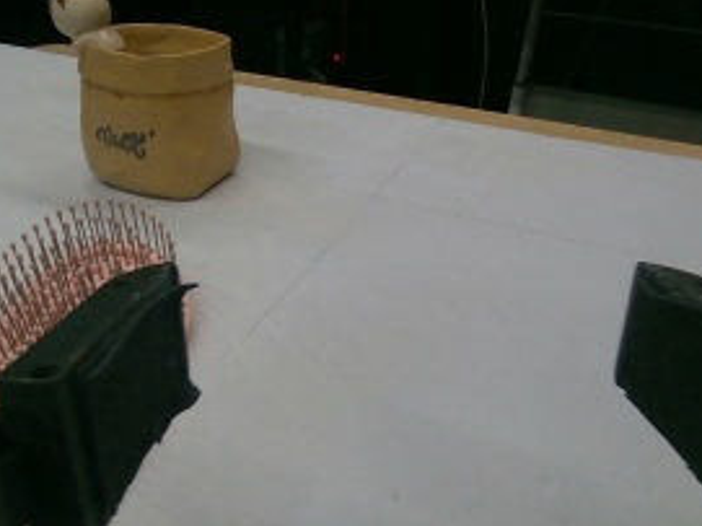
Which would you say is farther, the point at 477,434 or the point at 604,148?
the point at 604,148

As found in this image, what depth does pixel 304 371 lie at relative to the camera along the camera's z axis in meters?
0.200

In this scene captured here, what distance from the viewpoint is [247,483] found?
0.529 feet

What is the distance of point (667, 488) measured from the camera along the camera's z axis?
0.538 ft

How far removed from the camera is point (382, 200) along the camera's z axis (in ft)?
1.030

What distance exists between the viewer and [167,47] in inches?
12.53

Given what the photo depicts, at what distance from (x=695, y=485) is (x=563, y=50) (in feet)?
5.379

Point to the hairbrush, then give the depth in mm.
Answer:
(14, 309), 216 mm

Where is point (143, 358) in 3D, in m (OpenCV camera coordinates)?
(-0.029, 0.014, 0.079)

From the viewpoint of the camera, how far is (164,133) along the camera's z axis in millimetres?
284

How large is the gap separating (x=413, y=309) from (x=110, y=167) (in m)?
0.184

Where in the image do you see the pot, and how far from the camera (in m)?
[156,107], 0.278 m

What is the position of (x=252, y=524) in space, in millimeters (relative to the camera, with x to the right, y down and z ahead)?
(-27, 71, 151)

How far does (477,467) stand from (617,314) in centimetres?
10.4

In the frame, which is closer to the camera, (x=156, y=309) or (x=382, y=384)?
(x=156, y=309)

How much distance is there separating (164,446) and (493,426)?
0.104 meters

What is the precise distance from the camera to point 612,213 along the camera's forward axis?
12.20 inches

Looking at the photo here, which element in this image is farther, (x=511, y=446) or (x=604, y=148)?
(x=604, y=148)

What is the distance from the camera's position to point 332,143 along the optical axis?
384 mm
